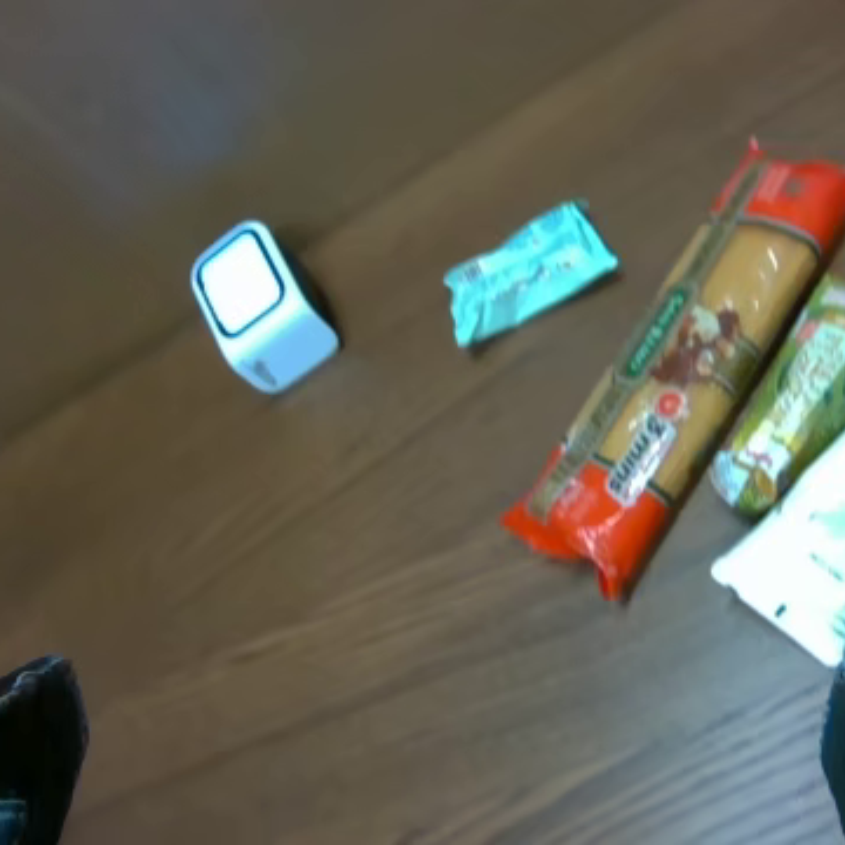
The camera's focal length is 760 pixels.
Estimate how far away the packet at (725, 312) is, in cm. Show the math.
True size ≈ 29.7 cm
Edge pixels: (563, 557), (825, 162)
Apparent size = √((825 − 563)² + (557 − 162)²) = 474 px
Depth = focal length × true size / apparent size = 760 × 29.7 / 474 = 47.6 cm
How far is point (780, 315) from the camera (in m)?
0.466
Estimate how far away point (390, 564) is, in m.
0.552
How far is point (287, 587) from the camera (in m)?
0.590
